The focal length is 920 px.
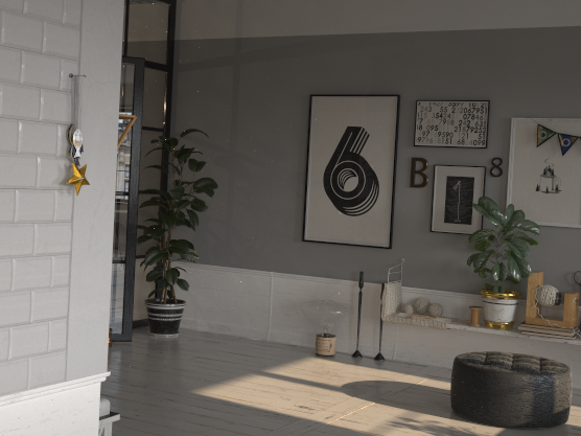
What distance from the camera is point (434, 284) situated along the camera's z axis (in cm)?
727

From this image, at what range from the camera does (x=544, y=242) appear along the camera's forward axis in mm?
6837

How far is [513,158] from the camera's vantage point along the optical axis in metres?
6.92

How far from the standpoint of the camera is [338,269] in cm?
769

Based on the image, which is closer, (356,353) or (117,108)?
(117,108)

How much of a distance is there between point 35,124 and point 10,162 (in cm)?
17

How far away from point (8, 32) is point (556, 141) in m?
4.66

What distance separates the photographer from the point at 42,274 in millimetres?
3339

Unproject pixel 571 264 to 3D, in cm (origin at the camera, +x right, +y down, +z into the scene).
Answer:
(205, 34, 675)

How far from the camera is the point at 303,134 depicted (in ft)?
25.7

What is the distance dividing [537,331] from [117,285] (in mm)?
3306

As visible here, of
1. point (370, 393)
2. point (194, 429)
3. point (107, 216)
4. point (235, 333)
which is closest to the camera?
point (107, 216)

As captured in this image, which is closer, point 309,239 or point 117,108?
point 117,108

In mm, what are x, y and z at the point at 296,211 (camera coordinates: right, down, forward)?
(49, -54, 7875)

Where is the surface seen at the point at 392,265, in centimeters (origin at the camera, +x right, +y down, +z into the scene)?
(82, 38, 744)

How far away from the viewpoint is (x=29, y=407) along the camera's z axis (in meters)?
3.36

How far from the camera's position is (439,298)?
7.25 m

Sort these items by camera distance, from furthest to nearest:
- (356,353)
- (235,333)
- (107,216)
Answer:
(235,333), (356,353), (107,216)

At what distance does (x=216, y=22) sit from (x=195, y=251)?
2.08 meters

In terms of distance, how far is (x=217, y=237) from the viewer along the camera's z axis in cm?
828

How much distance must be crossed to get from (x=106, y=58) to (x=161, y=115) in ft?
16.0

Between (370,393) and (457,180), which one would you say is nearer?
(370,393)

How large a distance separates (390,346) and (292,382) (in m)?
1.31
